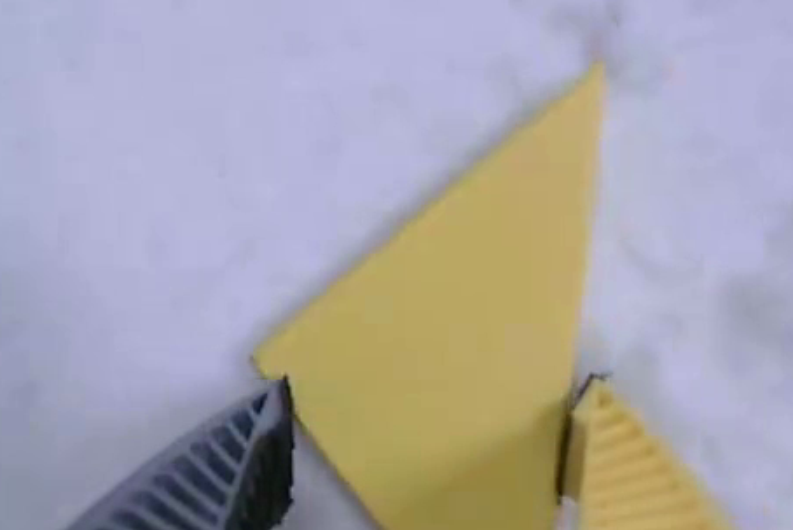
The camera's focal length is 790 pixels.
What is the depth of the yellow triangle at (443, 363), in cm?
12.1
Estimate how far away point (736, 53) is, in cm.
11.7
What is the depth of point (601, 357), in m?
0.12
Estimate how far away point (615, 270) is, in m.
0.12
